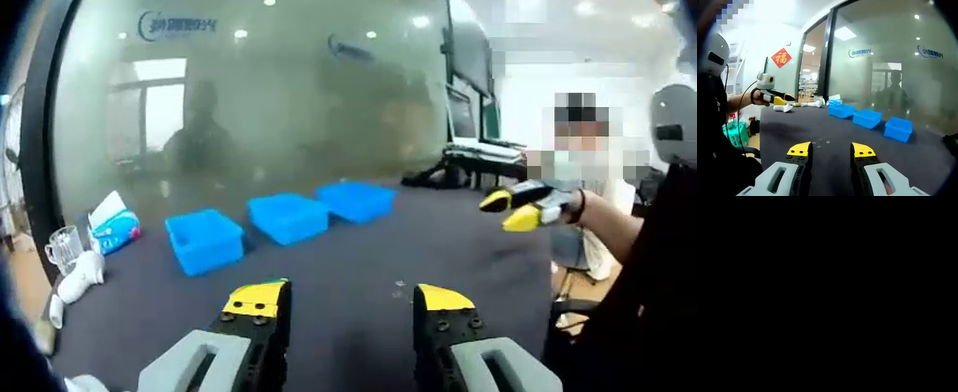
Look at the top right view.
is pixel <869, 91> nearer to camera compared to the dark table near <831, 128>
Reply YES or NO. NO.
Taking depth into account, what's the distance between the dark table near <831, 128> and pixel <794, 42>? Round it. 195 centimetres.
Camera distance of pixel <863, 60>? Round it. 67 centimetres.
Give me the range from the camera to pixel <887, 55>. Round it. 50 centimetres.
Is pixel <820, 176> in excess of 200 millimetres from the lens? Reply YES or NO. NO.
